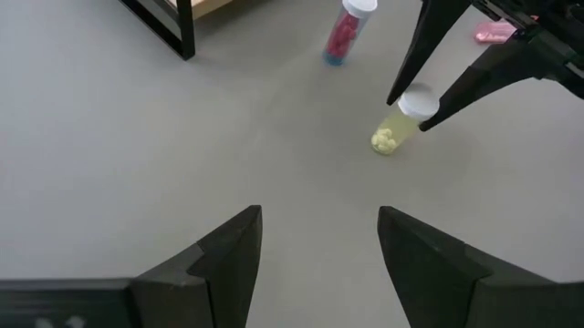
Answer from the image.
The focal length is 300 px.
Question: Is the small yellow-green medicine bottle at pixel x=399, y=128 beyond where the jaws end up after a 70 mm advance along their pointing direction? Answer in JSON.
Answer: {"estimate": true}

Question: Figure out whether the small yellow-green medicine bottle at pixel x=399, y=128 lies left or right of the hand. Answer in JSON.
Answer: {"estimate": "right"}

